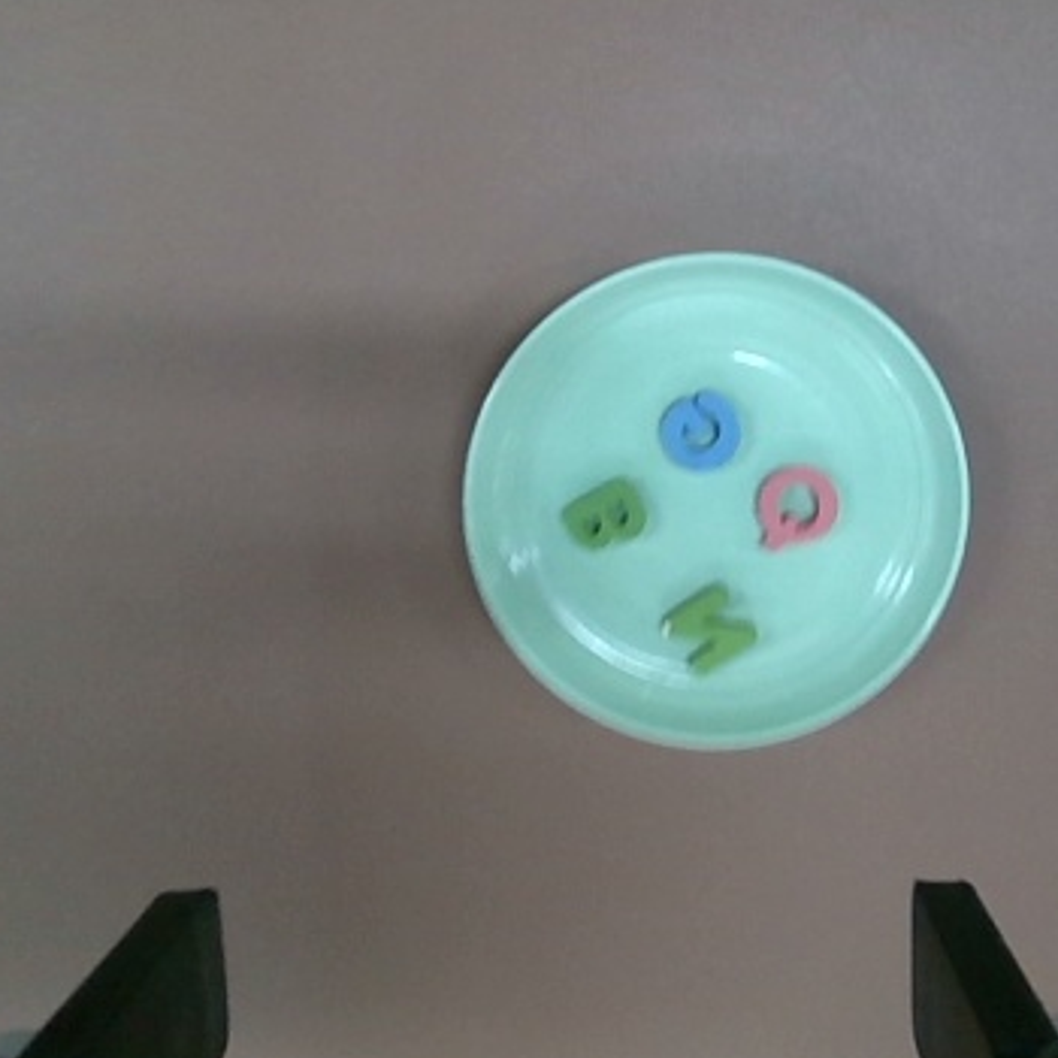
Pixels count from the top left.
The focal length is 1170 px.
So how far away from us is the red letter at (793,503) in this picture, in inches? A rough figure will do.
Approximately 19 in.
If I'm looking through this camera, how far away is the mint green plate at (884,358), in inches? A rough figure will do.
18 in, roughly.
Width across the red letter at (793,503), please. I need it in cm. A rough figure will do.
My estimate is 3 cm.
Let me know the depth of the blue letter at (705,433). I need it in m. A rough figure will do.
Roughly 0.47 m.
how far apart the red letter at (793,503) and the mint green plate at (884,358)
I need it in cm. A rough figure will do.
Approximately 7 cm.
